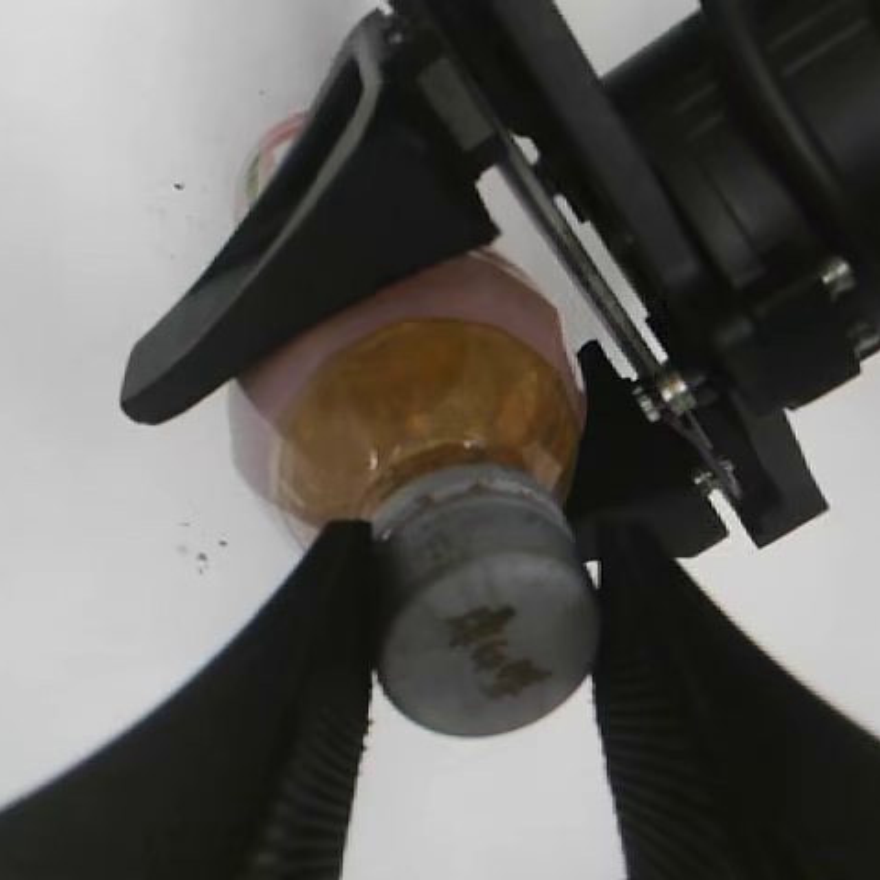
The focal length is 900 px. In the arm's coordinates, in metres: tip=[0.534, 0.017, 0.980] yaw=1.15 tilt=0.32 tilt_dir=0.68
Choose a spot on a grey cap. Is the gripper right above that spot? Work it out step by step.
Grey cap: pixel (484, 613)
Where the gripper would land: (489, 594)
Error right in the image ≈ -0.004 m
Error up in the image ≈ 0.010 m (measured parallel to the ground, though from here the point appears below the landing spot)
Image right, in the arm's axes = (cos(yaw), sin(yaw)) = (cos(1.15), sin(1.15)) = (0.408, 0.913)
Image up, in the arm's axes = (-sin(yaw), cos(yaw)) = (-0.913, 0.408)
Move = error right · image right + error up · image up = -0.004 · (0.408, 0.913) + 0.010 · (-0.913, 0.408) = (-0.011, 0.000) m
New position = tip + move = (0.534, 0.017) + (-0.011, 0.000) = (0.523, 0.017) m
Length of the move = √((-0.011)² + 0.000²) = 0.011 m
Lined up (within 0.02 m)? 0.011 < 0.02, so yes
